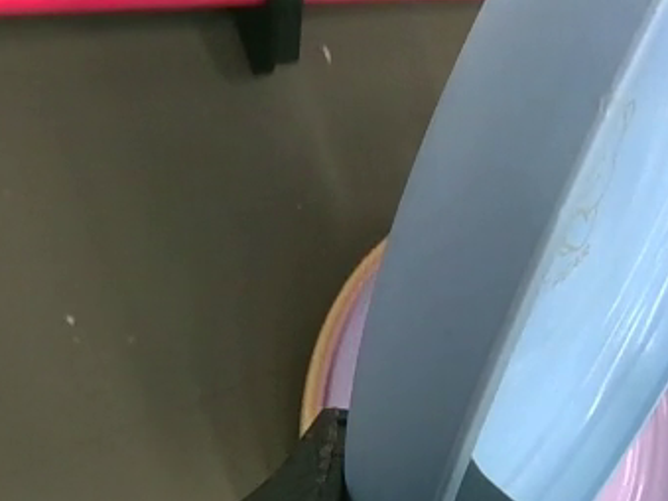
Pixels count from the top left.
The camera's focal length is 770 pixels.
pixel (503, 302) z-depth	3.0 inches
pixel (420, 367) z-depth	3.4 inches
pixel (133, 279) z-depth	10.8 inches
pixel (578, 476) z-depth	8.2 inches
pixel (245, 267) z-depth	11.8 inches
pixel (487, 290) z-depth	3.0 inches
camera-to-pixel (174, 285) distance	11.1 inches
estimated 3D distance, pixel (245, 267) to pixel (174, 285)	1.2 inches
